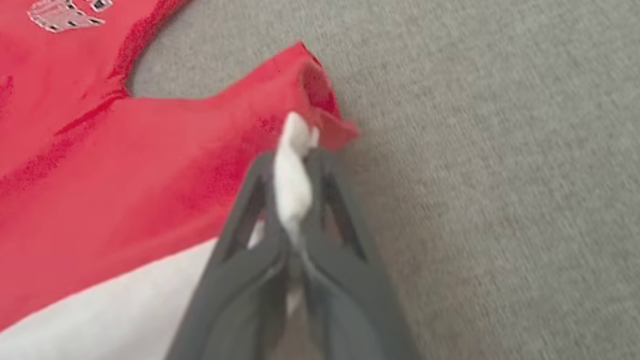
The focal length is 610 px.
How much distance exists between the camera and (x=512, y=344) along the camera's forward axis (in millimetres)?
163

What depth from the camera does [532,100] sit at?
19.5 cm

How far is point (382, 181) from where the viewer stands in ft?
0.66

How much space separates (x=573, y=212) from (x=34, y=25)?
28.9 centimetres

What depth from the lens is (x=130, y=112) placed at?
25.9cm

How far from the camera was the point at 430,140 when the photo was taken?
0.663ft

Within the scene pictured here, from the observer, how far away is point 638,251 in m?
0.16

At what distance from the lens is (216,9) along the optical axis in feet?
0.94

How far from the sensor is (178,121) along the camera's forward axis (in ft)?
0.79

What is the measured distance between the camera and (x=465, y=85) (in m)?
0.21

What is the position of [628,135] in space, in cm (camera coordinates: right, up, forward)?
(9.1, 1.3, 17.9)

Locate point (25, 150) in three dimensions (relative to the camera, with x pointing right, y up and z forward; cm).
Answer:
(-13.0, 1.4, 26.8)

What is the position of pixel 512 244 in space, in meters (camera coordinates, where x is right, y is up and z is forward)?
(0.055, -0.018, 0.175)
